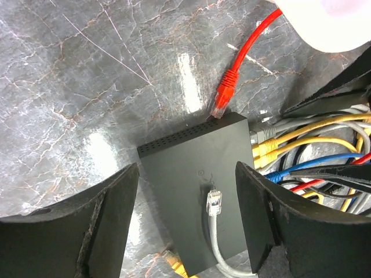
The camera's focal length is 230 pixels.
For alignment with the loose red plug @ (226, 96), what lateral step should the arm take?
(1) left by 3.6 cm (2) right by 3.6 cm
2
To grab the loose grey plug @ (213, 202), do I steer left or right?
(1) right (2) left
1
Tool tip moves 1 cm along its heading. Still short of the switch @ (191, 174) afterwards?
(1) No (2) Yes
2
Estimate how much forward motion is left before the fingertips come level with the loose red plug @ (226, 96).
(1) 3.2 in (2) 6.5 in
1
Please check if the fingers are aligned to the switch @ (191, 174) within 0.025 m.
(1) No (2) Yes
1
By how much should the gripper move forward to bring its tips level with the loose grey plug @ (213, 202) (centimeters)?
0.8 cm
